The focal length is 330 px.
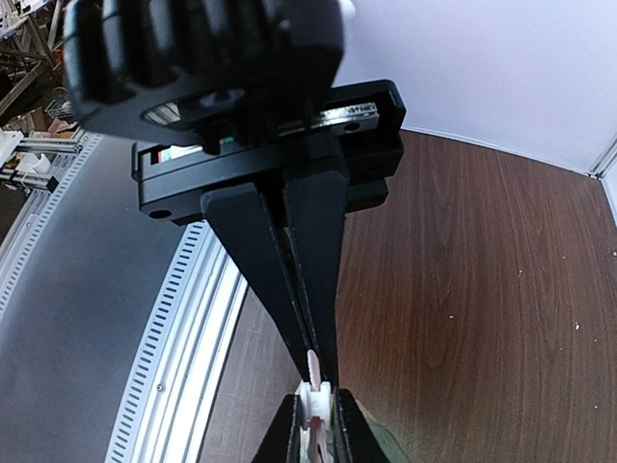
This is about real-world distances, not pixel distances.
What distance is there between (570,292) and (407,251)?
30.3 centimetres

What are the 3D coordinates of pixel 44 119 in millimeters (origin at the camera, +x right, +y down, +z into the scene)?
(-2166, -890, 1914)

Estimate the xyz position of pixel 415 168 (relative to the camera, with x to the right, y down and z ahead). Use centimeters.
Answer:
(18.3, -10.9, 55.7)

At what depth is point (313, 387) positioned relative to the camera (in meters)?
0.094

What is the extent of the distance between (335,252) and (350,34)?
0.540 meters

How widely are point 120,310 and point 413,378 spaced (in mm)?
426

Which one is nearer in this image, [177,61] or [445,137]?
[177,61]

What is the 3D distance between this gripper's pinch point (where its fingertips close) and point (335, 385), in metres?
0.016

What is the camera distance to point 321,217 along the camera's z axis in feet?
0.323

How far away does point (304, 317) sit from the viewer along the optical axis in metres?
0.103

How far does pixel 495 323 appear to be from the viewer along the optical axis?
1.337 ft

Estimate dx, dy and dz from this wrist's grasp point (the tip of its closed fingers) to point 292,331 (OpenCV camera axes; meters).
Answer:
(-0.008, -0.022, 0.010)

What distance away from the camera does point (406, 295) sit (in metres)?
0.436

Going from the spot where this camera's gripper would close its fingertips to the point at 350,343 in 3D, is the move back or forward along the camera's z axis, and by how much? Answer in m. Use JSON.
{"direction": "forward", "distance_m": 0.311}

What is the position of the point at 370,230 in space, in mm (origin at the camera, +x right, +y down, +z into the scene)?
(87, 1, 492)

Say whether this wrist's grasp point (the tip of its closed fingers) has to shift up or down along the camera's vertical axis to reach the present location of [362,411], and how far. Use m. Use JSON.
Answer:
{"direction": "down", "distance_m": 0.169}

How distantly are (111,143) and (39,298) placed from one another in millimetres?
368

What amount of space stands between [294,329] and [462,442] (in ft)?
1.250

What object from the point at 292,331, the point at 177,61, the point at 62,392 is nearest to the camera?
the point at 177,61

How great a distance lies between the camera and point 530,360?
0.374 metres

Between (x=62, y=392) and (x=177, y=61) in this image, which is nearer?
(x=177, y=61)

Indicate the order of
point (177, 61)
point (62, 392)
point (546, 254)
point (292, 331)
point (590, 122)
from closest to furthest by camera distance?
point (177, 61)
point (292, 331)
point (62, 392)
point (546, 254)
point (590, 122)

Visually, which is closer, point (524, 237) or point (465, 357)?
point (465, 357)

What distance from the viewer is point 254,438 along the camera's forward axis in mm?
340

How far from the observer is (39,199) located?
542mm

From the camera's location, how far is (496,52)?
462 mm

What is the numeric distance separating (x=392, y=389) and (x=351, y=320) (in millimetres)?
106
